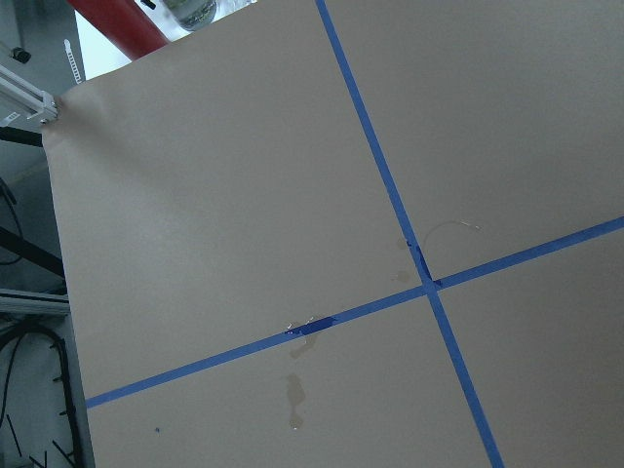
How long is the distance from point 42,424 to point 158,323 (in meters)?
1.192

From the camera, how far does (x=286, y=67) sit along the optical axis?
1.740 ft

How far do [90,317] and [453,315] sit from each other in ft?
1.328

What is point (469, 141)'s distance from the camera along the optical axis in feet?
1.505

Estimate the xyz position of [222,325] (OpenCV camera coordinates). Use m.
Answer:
(-0.096, 0.095, 0.485)

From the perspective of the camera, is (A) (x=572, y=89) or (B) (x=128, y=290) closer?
(A) (x=572, y=89)

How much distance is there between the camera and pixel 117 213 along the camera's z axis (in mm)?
548

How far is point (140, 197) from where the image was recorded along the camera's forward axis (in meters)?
0.544

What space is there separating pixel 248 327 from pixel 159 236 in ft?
0.504

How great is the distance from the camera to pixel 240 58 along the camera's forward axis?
0.549 meters

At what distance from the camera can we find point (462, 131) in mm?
463

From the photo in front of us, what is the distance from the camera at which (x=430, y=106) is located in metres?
0.477

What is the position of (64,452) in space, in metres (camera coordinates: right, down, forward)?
(-0.737, 0.643, 1.341)

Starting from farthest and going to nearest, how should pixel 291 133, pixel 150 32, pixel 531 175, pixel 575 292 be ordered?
1. pixel 150 32
2. pixel 291 133
3. pixel 531 175
4. pixel 575 292

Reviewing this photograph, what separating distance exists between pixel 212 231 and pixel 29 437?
4.291ft

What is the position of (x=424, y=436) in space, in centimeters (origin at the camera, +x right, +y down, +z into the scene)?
(10.2, 18.2, 41.4)

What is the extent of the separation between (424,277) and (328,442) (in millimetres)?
183

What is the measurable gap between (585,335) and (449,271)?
12.7 centimetres

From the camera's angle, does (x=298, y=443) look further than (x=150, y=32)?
No

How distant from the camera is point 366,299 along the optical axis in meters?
0.453

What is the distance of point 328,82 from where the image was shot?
513 mm

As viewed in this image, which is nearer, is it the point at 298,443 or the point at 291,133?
the point at 298,443

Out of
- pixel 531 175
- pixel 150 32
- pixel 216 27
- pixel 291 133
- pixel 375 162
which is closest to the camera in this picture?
pixel 531 175
